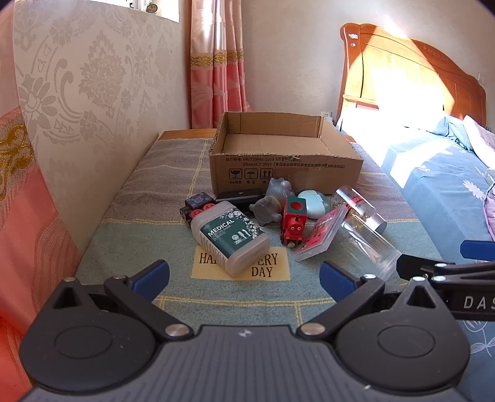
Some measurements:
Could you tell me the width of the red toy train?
3.0cm
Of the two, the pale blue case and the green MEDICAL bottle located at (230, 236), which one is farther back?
the pale blue case
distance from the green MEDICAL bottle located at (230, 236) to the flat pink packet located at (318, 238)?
10.4cm
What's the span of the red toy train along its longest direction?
6.7cm
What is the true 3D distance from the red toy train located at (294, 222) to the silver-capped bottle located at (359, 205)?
11.2cm
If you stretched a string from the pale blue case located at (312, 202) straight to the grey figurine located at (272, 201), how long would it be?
7.3cm
